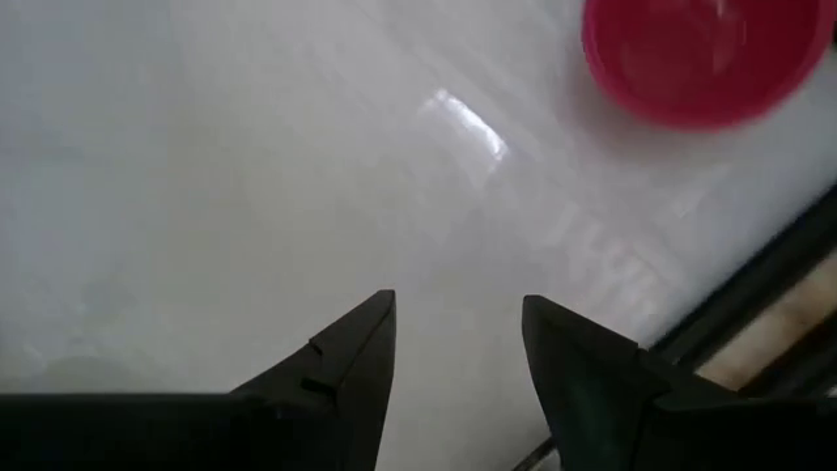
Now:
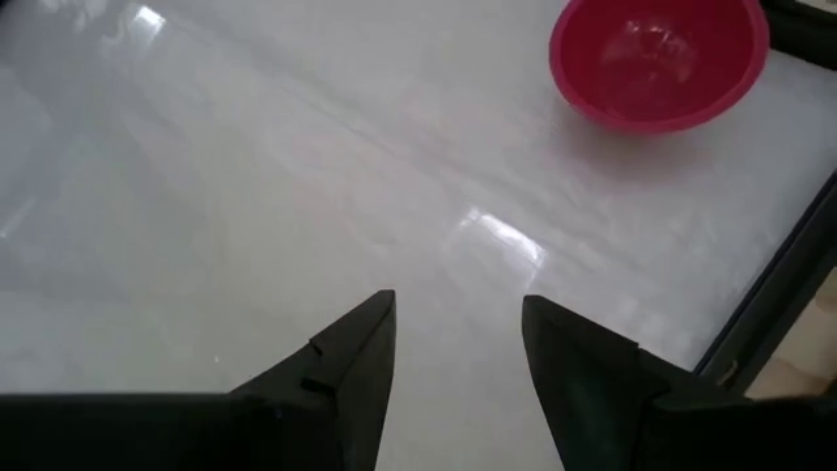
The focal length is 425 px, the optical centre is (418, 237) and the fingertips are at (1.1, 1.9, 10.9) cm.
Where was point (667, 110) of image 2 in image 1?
[695, 103]
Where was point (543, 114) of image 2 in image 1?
[553, 67]
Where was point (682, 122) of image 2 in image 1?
[707, 125]
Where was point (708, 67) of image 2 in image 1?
[751, 59]
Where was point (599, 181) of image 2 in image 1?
[598, 154]
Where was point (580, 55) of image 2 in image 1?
[619, 7]
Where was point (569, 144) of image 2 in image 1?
[574, 107]
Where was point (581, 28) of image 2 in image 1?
out of view
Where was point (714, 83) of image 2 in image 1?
[753, 80]
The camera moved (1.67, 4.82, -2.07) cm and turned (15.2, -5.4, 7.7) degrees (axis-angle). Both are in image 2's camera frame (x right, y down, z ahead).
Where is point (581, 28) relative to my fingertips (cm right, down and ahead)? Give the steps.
In image 1: out of view, so can't triangulate
Depth ≈ 27.5 cm
Right of the camera ≈ 10.7 cm
Down from the camera ≈ -13.7 cm
Offset = (right, down, depth) - fingertips = (10.7, -13.7, 27.5) - (1.1, 1.9, 10.9) = (9.6, -15.6, 16.6) cm
Is that point where the fingertips would close? no
